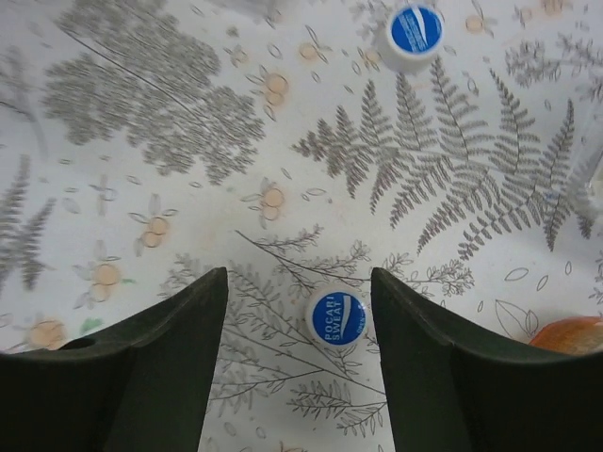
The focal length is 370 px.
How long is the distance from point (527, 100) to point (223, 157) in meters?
0.160

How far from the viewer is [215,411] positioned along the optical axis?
7.25 inches

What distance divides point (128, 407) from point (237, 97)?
0.533 ft

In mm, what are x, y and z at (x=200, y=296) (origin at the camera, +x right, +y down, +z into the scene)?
(-30, 20, 111)

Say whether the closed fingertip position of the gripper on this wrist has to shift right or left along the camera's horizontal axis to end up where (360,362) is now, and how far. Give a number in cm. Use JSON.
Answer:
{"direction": "right", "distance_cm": 3.1}

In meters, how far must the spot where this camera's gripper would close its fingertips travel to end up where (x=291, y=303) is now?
0.041

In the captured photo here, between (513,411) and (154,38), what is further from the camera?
(154,38)

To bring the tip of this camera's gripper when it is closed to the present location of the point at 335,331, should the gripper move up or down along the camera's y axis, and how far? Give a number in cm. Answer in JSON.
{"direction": "down", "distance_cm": 2.8}

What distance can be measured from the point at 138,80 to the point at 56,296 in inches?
4.74

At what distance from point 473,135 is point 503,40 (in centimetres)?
5.4

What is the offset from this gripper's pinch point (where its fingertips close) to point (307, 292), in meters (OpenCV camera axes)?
(0.004, 0.012, 0.038)

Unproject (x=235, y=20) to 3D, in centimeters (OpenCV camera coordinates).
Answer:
(-3.5, -11.2, 19.5)

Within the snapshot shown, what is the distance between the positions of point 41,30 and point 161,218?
12.2 centimetres

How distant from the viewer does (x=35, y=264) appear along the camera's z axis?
0.190 metres

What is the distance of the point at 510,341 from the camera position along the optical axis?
78 mm

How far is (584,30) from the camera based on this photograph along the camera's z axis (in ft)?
0.627

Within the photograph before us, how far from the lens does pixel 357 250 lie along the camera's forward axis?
187mm

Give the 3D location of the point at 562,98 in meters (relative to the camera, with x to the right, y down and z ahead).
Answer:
(0.135, -0.068, 0.189)

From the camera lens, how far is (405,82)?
192 mm

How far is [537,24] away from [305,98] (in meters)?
0.128

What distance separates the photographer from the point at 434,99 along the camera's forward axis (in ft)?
0.626

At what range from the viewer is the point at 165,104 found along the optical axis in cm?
19.3

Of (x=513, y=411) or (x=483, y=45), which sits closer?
(x=513, y=411)

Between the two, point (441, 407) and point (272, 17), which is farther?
point (272, 17)

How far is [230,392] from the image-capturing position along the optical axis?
185mm
